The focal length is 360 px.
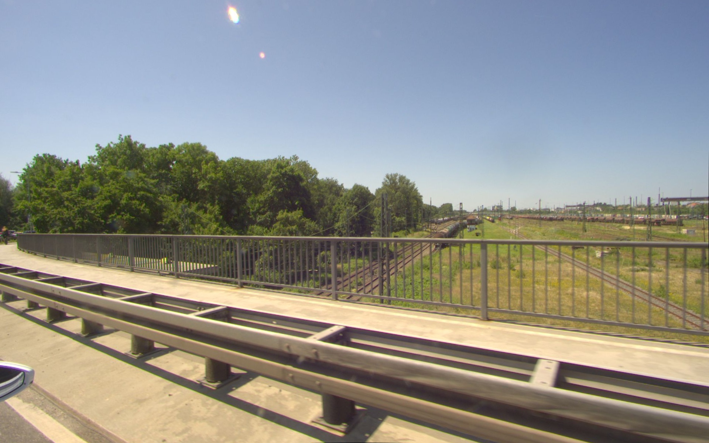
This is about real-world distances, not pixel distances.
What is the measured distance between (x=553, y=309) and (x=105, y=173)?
189 feet

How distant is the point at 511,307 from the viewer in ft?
121

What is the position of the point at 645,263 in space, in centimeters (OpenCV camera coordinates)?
(4753, 560, 5929)

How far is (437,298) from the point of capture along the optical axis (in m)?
38.1

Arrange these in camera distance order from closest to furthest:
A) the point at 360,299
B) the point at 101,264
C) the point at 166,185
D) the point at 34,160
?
the point at 101,264 < the point at 360,299 < the point at 34,160 < the point at 166,185

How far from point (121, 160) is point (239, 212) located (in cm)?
2344

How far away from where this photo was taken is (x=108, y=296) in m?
4.74

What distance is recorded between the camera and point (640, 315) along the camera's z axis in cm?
3312

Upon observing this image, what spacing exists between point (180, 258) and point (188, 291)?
185 centimetres

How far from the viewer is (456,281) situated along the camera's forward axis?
5194cm

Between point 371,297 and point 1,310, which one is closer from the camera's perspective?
point 1,310

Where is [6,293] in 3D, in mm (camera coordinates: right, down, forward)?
(-6575, 1184, 6833)

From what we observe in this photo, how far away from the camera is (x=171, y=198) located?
190 feet

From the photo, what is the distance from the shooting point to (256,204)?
71.3 meters

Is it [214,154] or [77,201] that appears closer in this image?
[77,201]

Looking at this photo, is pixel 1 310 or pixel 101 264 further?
pixel 101 264

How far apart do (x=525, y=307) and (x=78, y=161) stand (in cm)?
6052

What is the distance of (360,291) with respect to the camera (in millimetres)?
48738

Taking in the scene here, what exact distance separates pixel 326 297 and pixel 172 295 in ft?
127

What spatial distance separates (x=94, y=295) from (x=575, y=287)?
172ft

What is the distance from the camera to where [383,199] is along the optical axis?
25.7 metres

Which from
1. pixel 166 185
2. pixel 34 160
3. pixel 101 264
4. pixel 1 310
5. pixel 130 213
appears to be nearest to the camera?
pixel 1 310

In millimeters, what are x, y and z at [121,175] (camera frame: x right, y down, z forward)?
(-32971, -7153, 51173)
